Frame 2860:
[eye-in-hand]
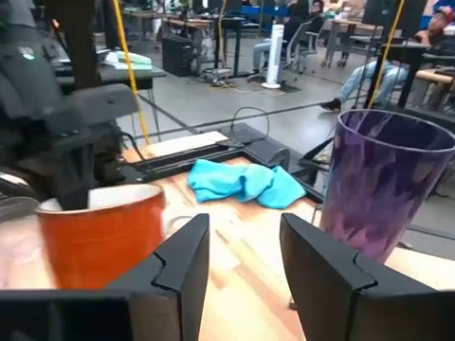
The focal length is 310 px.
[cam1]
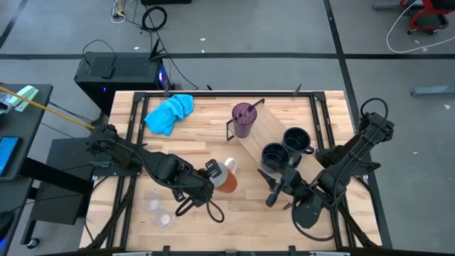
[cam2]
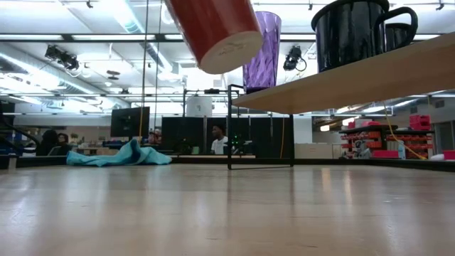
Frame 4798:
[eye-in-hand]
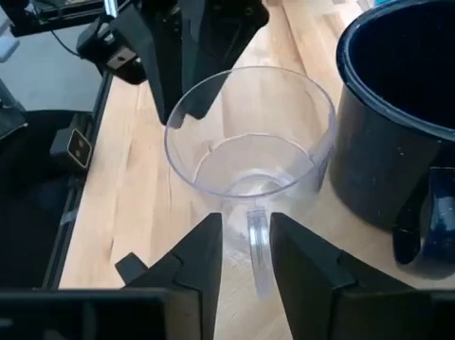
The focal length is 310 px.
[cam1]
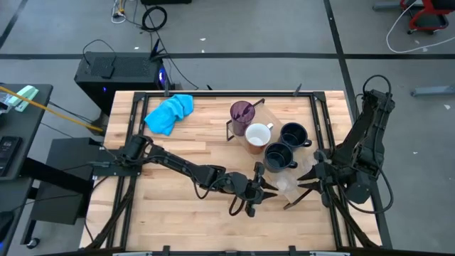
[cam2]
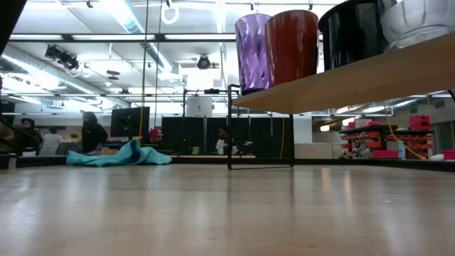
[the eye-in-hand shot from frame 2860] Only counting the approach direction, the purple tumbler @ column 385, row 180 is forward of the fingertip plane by 12.2 centimetres.
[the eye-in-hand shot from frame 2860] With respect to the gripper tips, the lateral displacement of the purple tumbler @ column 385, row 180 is 11.5 centimetres right.
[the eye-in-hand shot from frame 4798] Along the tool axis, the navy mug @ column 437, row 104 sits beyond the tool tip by 9.5 centimetres.
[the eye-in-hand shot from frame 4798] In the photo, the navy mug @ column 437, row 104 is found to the right of the gripper.
